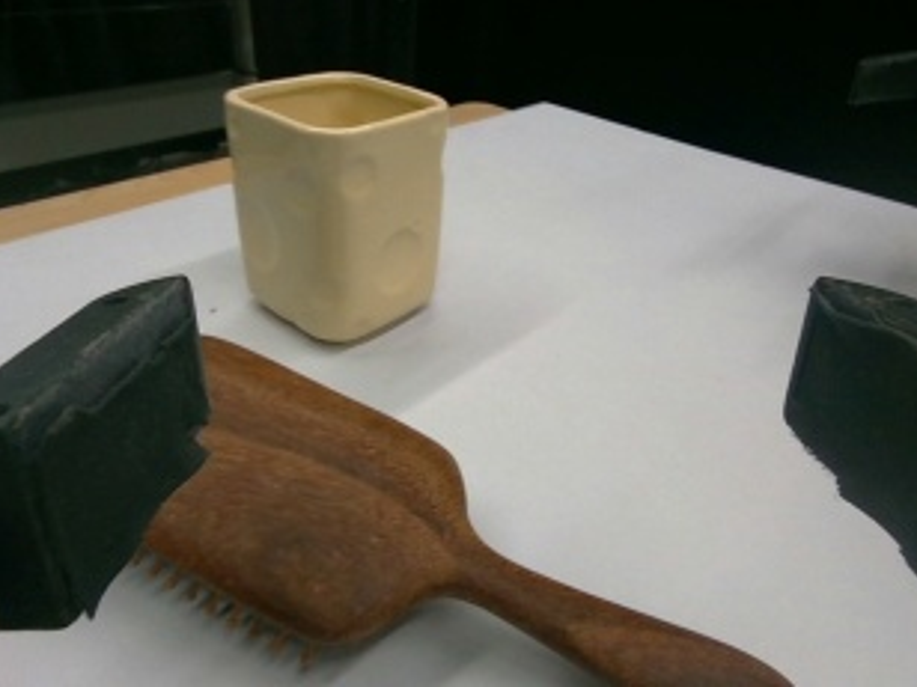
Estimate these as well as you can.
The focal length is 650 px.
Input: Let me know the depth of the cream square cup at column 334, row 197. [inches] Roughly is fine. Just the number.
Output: 11
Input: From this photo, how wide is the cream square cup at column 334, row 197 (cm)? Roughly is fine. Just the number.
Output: 10
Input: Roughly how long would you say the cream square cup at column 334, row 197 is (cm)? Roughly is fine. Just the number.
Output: 14
